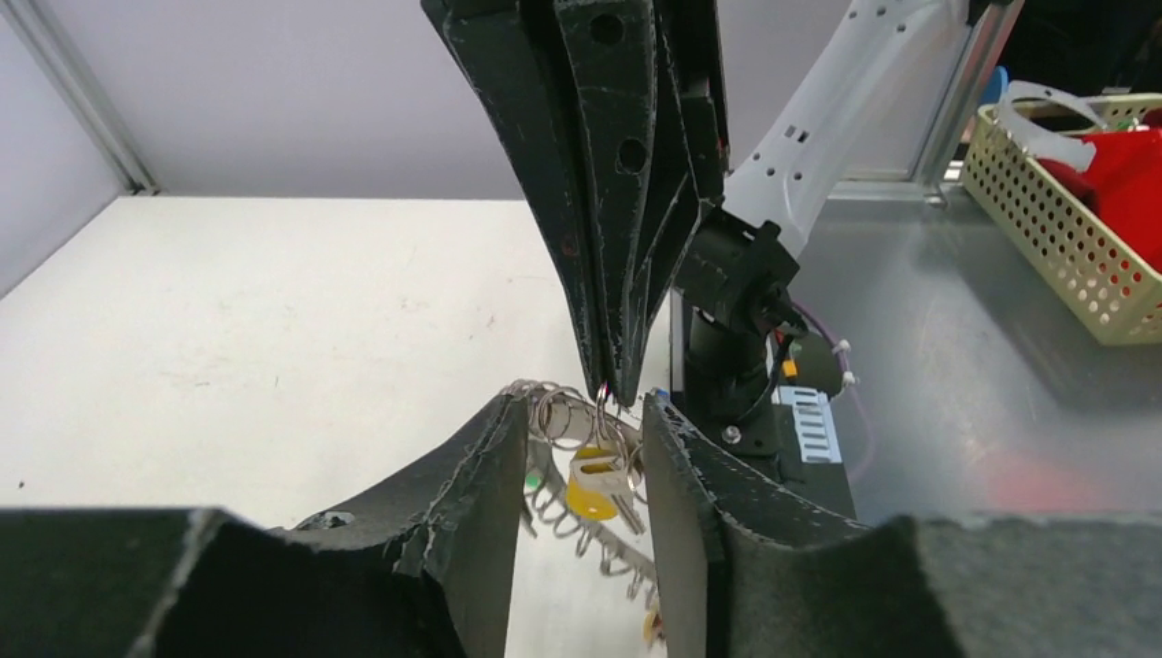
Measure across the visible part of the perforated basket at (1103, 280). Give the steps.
True span ~ 7.1 cm
Opposite edges: (1032, 263), (1087, 209)
Apparent span = sqrt((1087 - 1032)**2 + (263 - 209)**2) = 77 px
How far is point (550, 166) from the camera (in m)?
0.17
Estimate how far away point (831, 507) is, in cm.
41.5
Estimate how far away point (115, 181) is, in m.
0.75
